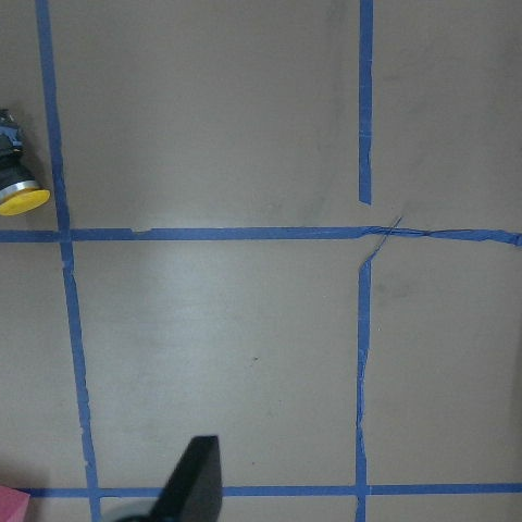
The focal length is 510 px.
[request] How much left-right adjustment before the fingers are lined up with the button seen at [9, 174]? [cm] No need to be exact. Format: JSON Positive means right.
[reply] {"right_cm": -25}
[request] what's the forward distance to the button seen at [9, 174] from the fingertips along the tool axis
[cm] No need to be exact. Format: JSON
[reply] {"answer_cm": 22}
